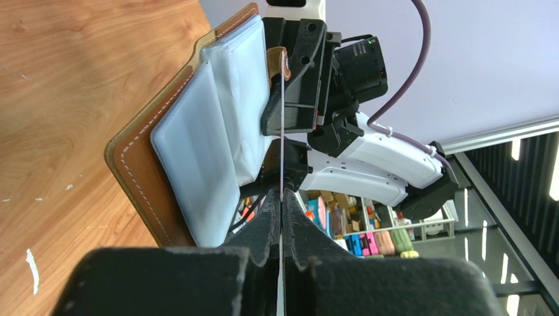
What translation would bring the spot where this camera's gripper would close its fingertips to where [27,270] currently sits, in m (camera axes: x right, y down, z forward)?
(-0.189, 0.064, 0.059)

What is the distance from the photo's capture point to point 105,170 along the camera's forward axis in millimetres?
290

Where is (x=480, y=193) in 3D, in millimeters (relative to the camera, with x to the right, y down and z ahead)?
(2916, 485, 4210)

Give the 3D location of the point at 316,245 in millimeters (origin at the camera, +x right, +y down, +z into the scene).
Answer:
(9, 23, 78)

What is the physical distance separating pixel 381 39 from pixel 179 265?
0.712 meters

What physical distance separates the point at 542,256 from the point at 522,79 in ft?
13.529

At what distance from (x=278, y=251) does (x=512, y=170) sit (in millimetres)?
4822

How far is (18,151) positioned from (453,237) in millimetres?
4938

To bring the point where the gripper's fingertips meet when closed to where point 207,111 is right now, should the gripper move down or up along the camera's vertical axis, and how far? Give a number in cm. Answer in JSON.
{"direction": "up", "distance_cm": 4.0}

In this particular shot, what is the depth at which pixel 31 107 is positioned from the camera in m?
0.236

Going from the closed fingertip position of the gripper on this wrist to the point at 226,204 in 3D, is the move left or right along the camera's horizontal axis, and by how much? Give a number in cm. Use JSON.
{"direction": "left", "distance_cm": 3.0}

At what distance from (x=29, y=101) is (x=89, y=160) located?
2.66 inches

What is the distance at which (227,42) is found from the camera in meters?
0.139

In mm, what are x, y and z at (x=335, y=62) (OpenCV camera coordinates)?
(59, -114, 328)

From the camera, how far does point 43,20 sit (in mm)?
263

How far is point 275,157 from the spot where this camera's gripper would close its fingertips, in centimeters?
31.9

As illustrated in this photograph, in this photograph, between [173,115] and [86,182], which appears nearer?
[173,115]

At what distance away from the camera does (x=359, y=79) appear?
0.336 metres

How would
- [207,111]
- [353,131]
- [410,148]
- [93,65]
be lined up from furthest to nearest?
[410,148] → [353,131] → [93,65] → [207,111]

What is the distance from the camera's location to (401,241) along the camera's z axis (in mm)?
4026

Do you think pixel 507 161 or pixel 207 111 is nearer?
pixel 207 111

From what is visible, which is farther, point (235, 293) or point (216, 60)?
point (216, 60)

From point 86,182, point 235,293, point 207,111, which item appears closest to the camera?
point 235,293

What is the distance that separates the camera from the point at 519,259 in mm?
3693

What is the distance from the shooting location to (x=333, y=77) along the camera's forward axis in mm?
338

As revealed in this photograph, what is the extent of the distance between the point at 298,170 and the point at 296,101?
206 millimetres

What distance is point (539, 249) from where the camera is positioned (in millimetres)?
3534
